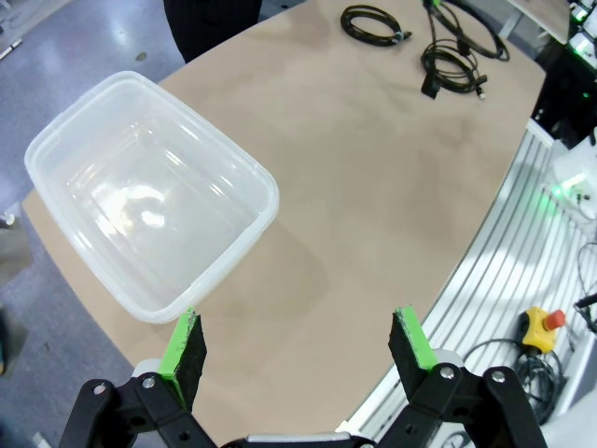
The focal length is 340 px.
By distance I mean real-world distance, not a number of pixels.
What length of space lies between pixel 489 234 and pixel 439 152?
0.26 metres

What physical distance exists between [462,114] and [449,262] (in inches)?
12.89

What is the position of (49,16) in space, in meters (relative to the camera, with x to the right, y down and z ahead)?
(-2.201, -1.910, 1.956)

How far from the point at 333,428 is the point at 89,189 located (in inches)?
19.35

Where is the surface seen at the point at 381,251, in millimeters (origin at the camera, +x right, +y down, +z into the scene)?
(120, 30, 472)

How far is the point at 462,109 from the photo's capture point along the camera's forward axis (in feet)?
1.99

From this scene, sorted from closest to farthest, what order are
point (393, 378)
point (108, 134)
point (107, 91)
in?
1. point (107, 91)
2. point (108, 134)
3. point (393, 378)

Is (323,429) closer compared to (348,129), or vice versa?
(323,429)

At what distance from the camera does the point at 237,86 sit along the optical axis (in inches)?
22.25

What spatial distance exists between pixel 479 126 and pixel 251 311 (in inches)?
22.06

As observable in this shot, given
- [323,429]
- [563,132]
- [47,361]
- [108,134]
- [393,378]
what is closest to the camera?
[323,429]

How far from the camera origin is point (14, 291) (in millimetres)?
1202

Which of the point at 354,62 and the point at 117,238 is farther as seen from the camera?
the point at 354,62

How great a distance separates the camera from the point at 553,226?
2.313 ft

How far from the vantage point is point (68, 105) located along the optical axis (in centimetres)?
160.5

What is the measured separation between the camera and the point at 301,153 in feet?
1.71

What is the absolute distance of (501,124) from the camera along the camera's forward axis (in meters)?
0.61

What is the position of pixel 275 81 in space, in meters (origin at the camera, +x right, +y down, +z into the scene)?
(-0.039, -0.273, 0.578)

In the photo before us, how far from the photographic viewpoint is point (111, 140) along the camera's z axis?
48.0 cm

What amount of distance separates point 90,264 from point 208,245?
17.4cm

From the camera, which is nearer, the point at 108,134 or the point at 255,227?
the point at 255,227

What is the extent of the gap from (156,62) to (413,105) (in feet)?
5.90

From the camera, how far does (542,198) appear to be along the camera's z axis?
733 millimetres
